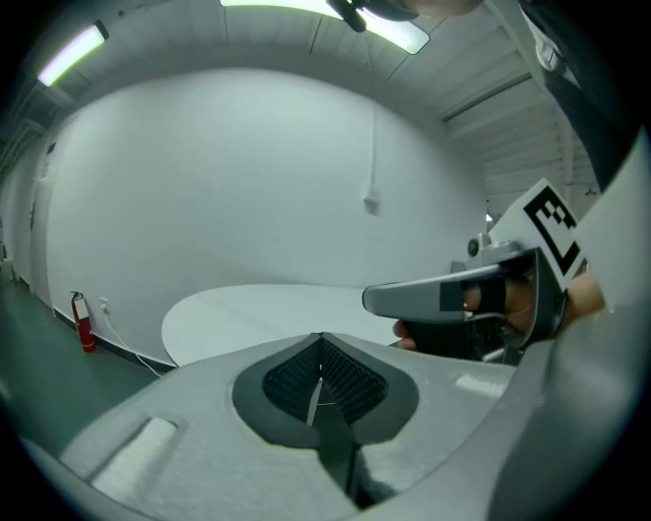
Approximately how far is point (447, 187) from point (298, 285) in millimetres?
1515

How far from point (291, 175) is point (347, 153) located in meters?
0.38

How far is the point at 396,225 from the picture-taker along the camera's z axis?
959 millimetres

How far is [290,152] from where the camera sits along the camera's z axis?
0.72m

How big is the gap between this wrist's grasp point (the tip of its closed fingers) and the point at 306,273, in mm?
713

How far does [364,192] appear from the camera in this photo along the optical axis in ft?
2.83

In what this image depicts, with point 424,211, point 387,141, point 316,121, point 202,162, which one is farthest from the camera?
point 424,211

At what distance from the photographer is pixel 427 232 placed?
105.9 cm

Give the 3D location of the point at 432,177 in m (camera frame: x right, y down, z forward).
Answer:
(0.906, -0.686, 1.041)

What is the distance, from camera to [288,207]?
754 mm

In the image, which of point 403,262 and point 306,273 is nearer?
point 306,273

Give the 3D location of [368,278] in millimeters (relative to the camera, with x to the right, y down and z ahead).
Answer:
(275, 119, 931)

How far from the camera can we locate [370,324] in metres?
0.44

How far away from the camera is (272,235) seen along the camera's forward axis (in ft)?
2.44

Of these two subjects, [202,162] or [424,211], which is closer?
[202,162]

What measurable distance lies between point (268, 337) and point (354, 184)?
87.1 cm

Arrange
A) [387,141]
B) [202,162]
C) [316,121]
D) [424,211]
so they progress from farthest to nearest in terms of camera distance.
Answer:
[424,211] → [387,141] → [316,121] → [202,162]

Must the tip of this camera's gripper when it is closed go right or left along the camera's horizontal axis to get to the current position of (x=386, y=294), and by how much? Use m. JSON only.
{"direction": "right", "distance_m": 0.037}

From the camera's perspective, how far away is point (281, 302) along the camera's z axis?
0.52m

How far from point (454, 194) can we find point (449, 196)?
0.11 meters

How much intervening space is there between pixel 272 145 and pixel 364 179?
568 mm

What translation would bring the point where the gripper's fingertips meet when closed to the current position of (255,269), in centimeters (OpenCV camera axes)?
(-35.5, -0.3, 62.7)

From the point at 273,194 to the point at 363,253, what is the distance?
0.60 metres

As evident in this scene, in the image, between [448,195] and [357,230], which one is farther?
[448,195]

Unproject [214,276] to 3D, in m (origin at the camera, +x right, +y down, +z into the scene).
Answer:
(-0.559, 0.086, 0.678)

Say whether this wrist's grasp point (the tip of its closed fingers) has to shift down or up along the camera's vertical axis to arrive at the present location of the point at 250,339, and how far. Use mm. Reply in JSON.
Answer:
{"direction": "down", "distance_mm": 116}

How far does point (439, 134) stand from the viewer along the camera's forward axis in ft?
3.47
